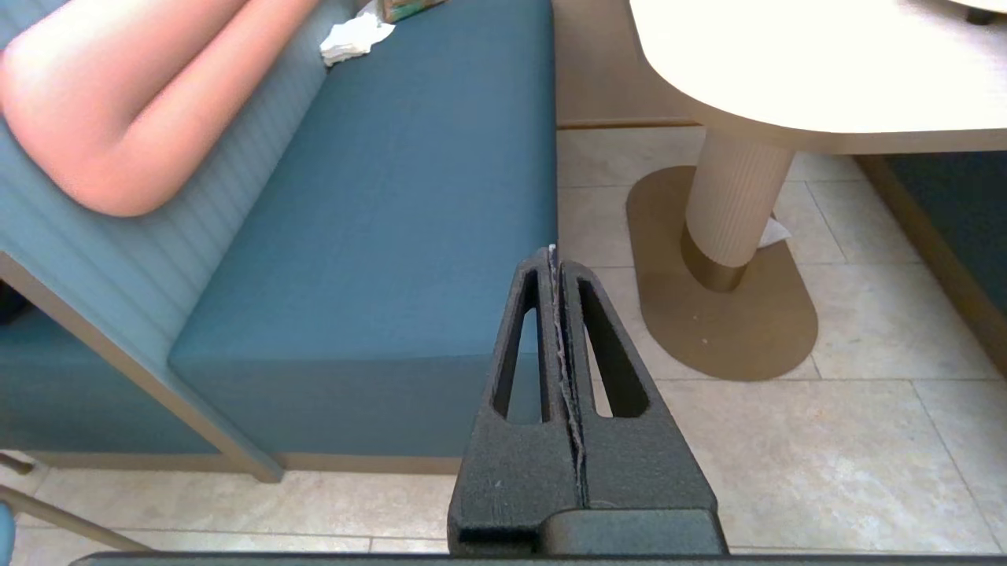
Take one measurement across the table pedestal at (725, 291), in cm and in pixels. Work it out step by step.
Physical size ≈ 48.1 cm
Endpoints: (704, 145), (738, 380)
Size in the image = √((738 - 704)² + (380 - 145)²) = 237 px
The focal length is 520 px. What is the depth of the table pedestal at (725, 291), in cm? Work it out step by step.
Distance = focal length · physical size / size in the image = 520 · 48.1 / 237 = 105.5 cm
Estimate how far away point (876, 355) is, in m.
1.046
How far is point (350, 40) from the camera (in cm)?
114.4
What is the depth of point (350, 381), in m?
0.674
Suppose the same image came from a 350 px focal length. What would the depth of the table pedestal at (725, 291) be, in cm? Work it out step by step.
Distance = focal length · physical size / size in the image = 350 · 48.1 / 237 = 71.0 cm
